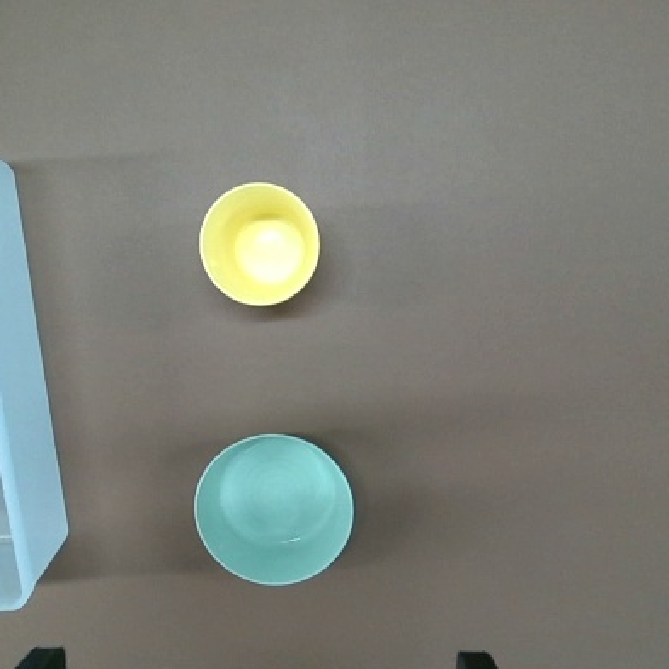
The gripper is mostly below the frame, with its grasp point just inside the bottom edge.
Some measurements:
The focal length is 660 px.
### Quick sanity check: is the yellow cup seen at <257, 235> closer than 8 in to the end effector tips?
No

